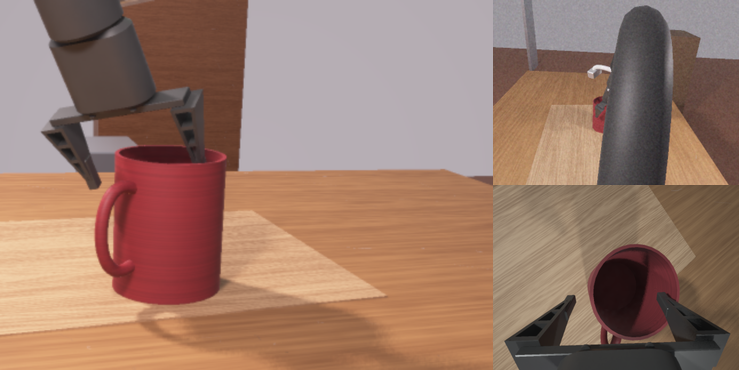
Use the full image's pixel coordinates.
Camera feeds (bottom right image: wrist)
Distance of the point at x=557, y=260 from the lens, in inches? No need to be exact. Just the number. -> 8
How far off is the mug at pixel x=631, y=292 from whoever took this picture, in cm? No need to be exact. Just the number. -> 23
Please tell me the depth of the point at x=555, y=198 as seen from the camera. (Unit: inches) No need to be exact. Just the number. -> 8
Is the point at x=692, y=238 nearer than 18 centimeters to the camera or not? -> No.
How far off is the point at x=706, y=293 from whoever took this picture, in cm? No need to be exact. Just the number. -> 28
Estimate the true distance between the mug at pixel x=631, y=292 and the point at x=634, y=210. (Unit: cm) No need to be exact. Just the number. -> 15
